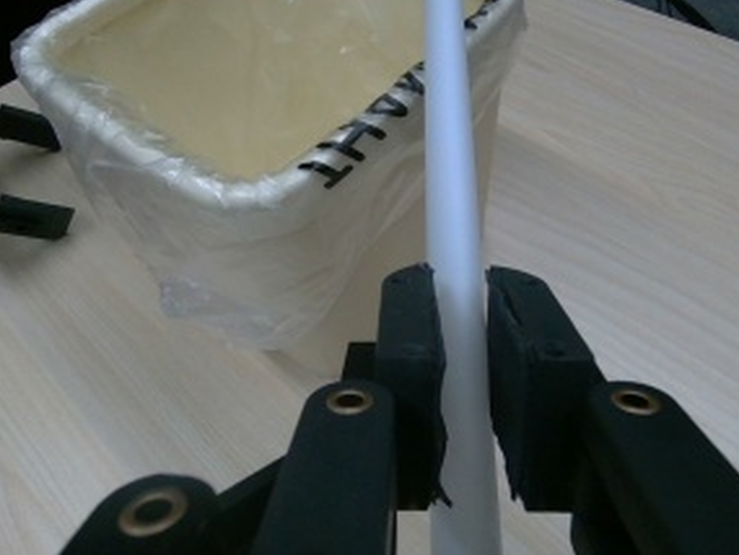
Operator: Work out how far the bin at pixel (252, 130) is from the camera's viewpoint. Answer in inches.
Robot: Approx. 13.6 inches
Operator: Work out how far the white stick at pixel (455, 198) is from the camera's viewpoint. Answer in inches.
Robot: Approx. 4.8 inches
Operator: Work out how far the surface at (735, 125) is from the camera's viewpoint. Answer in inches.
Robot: Approx. 13.9 inches
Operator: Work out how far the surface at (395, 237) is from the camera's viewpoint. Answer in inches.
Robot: Approx. 9.1 inches
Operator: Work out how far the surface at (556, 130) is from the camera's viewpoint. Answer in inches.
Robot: Approx. 14.7 inches
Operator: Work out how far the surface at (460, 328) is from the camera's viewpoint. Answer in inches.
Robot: Approx. 4.0 inches
